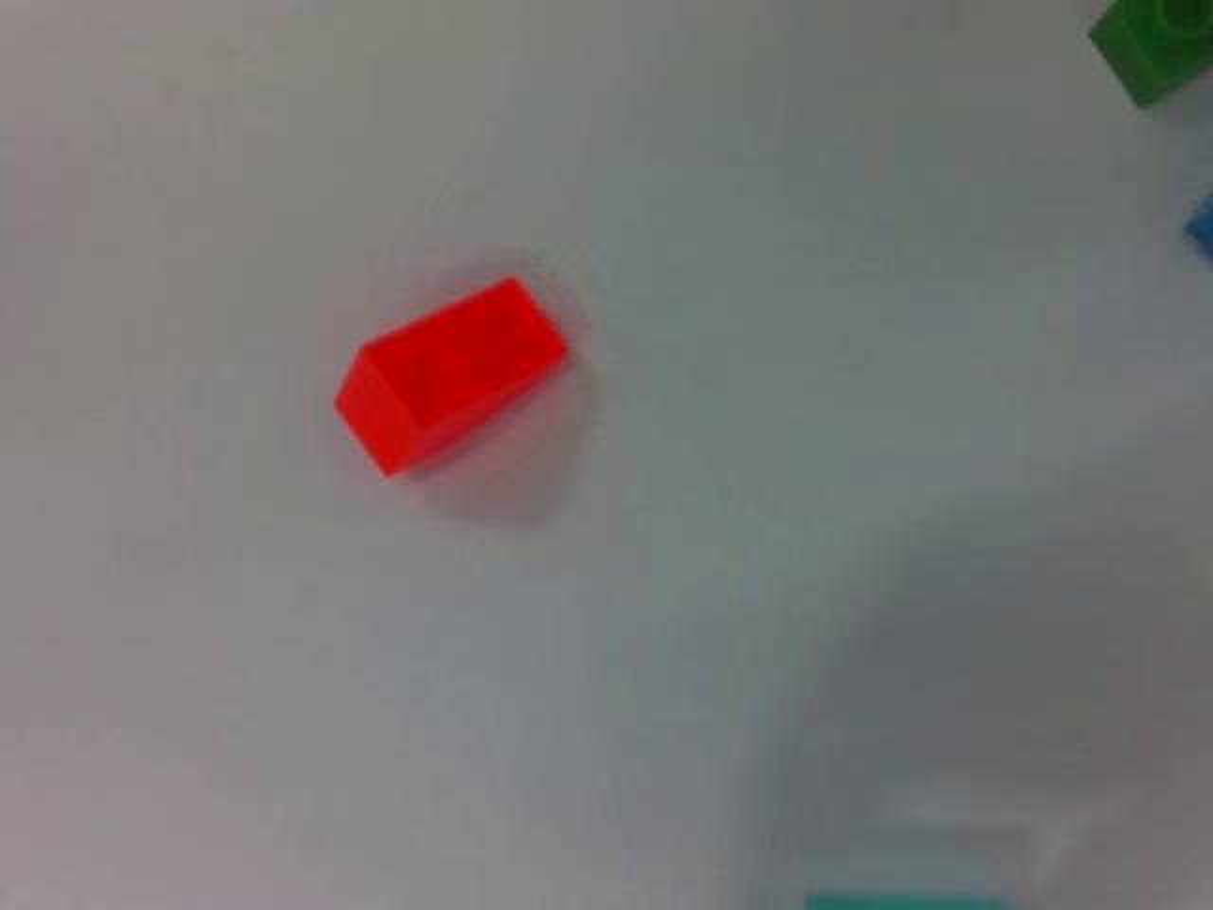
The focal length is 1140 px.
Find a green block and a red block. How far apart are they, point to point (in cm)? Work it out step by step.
Green block: pixel (1157, 42), depth ~ 18.9 cm
Red block: pixel (423, 383), depth ~ 17.4 cm
Difference across the image ~ 13.0 cm
Depth difference = 18.9 - 17.4 = 1.5 cm
Distance = sqrt(difference across the image**2 + depth difference**2) = sqrt(13.0**2 + 1.5**2) = 13.1 cm
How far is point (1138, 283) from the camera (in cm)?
19.5
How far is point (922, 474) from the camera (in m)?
0.19
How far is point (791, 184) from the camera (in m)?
0.20
